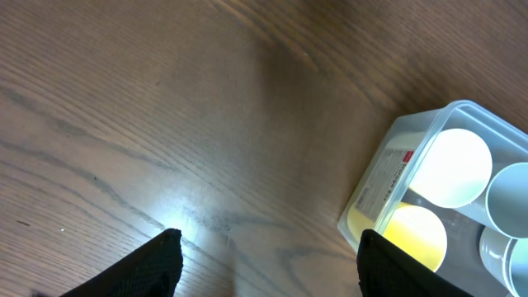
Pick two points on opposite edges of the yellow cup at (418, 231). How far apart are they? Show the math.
True size: about 6.3 cm
Edge pixels: (393, 215), (446, 250)
Size in the image = sqrt((446 - 393)^2 + (250 - 215)^2) = 64 px
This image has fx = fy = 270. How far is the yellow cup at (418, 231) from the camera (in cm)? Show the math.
Depth = focal length * true size / size in the image = 270 * 6.3 / 64 = 26.6 cm
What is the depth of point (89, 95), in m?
0.290
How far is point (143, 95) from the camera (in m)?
0.297
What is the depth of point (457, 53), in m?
0.334
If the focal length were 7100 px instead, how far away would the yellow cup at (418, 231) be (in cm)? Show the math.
Depth = focal length * true size / size in the image = 7100 * 6.3 / 64 = 698.9 cm
